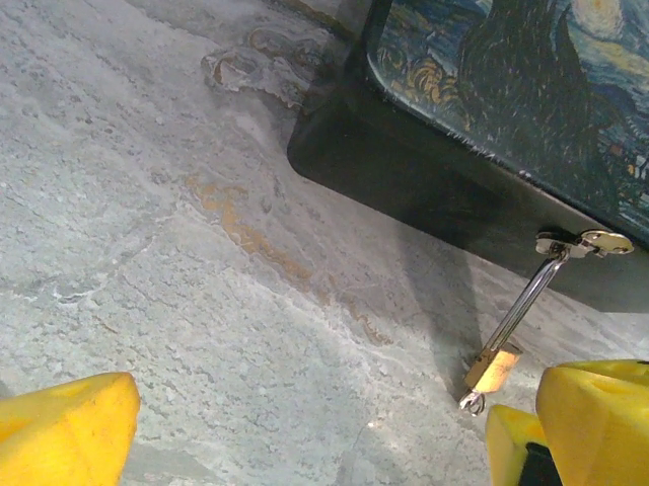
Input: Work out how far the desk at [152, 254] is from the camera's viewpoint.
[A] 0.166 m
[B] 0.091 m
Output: A
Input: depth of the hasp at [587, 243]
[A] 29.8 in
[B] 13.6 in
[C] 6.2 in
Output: C
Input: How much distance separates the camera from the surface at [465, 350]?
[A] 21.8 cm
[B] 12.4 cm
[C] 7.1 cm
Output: A
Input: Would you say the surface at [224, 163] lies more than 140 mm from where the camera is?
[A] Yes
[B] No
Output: A
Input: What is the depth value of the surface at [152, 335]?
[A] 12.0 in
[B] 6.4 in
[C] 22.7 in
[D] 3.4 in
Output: B
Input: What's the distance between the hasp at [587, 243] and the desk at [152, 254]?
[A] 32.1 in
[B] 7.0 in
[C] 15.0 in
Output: B
